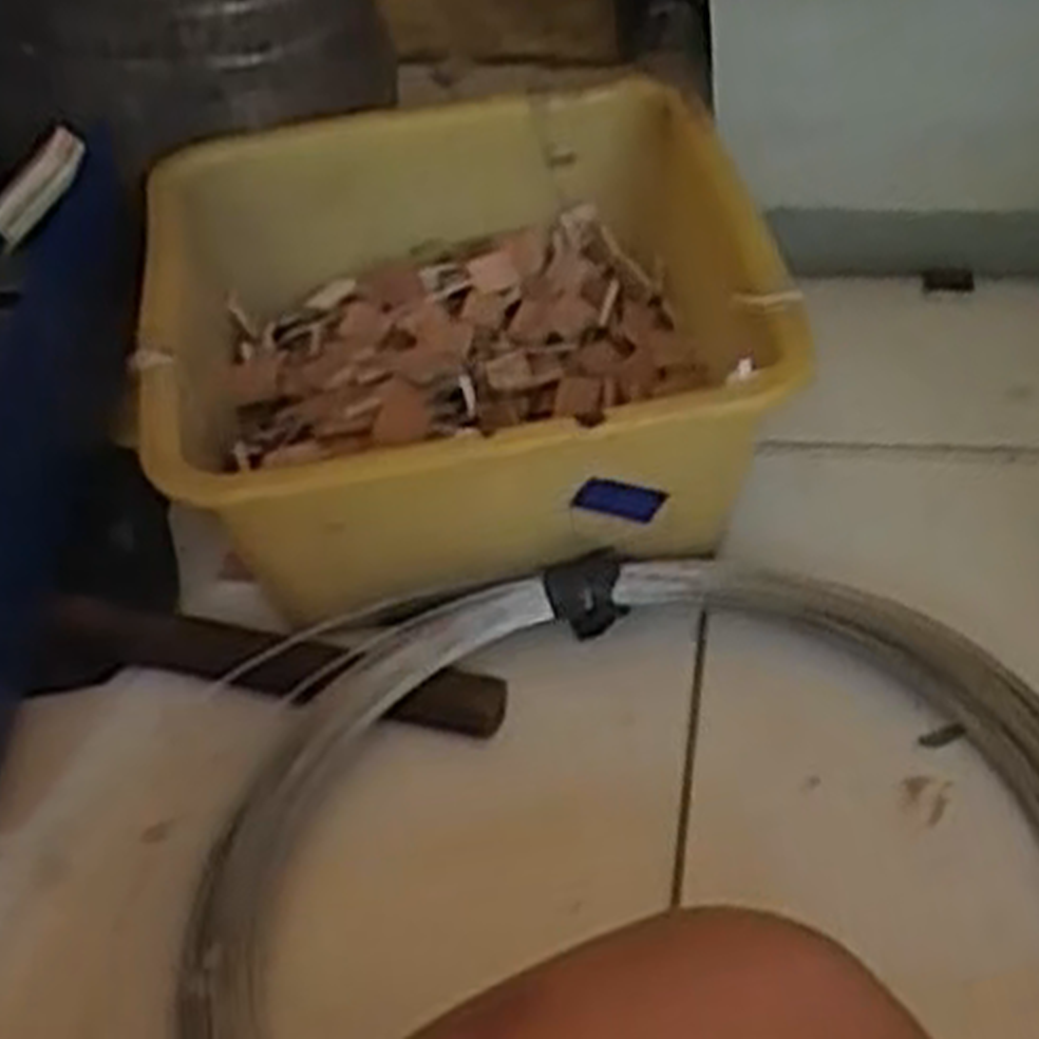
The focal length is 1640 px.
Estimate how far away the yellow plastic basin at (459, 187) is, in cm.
74.6
